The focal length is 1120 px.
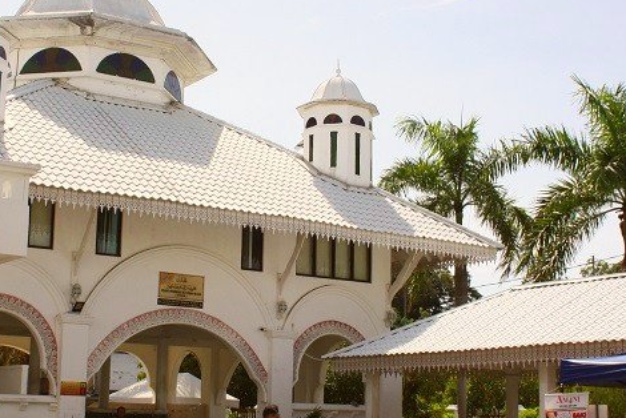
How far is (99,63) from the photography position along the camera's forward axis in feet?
82.4

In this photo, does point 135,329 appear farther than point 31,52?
No

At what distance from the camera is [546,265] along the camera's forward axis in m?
24.4

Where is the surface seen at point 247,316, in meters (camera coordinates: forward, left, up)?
(23.16, 1.36, -2.22)

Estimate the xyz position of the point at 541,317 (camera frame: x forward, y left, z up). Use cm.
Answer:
(1967, -396, -189)

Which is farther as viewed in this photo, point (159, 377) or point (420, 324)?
point (159, 377)

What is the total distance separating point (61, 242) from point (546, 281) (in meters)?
10.0

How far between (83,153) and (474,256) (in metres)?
8.87

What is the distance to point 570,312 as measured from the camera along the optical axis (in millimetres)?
19327

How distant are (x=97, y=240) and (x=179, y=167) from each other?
7.82 ft

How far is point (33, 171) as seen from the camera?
1435 cm

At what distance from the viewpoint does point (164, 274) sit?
22.1 m

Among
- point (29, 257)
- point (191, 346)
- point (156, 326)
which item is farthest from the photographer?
point (191, 346)

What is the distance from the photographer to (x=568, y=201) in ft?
78.5

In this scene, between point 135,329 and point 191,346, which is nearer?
point 135,329

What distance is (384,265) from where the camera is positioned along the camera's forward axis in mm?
25713

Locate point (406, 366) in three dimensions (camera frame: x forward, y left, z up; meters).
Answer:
(20.93, -1.74, -2.93)

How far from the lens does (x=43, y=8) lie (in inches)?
1024

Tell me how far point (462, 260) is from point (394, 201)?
2.11 metres

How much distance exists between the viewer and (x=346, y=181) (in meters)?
26.0

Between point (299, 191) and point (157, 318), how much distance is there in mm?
4347

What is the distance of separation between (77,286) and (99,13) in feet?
23.6

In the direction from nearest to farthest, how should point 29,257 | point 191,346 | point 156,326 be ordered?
point 29,257, point 156,326, point 191,346
